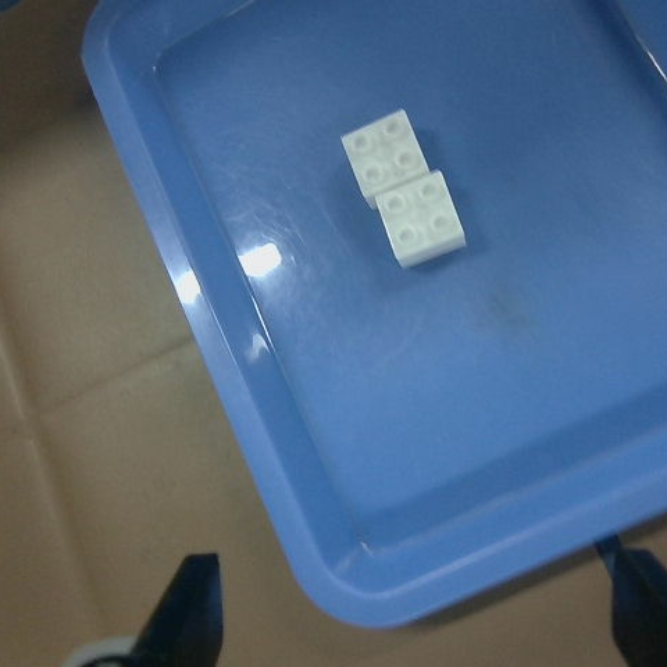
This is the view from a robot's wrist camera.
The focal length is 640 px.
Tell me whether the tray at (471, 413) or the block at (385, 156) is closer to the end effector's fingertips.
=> the tray
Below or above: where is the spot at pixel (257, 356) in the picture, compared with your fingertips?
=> above
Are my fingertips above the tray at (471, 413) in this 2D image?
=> no
